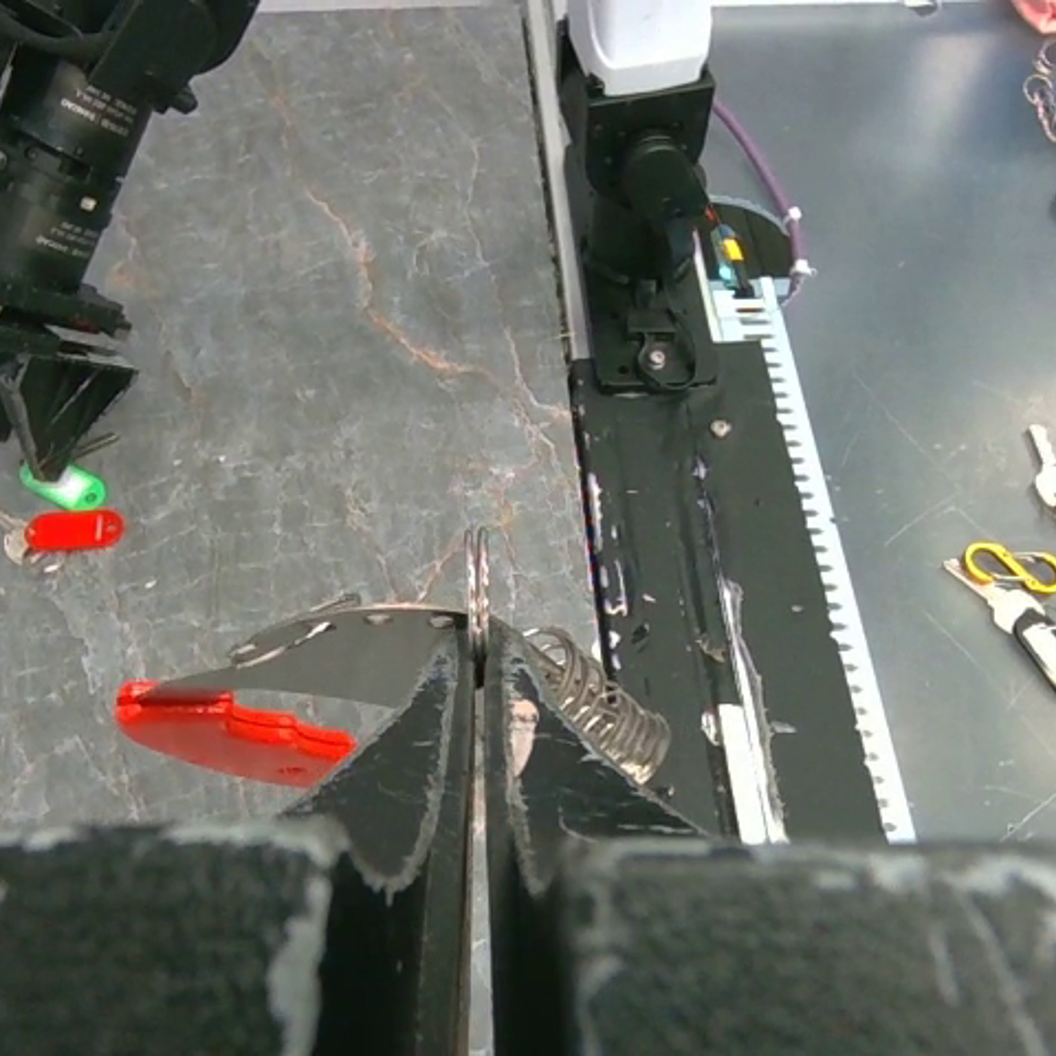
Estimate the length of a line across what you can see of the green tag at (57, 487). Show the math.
Real size: about 4.0 cm
Endpoints: (27, 487), (104, 487)
Size in pixels = 104 - 27 = 77 px
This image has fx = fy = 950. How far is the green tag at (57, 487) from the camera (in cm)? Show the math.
Distance = focal length * real size / size in pixels = 950 * 4.0 / 77 = 49.4 cm
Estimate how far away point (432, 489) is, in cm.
51.0
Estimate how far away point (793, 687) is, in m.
0.457
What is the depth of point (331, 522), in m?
0.499
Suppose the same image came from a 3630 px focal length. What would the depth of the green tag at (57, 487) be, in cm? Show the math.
Distance = focal length * real size / size in pixels = 3630 * 4.0 / 77 = 188.6 cm
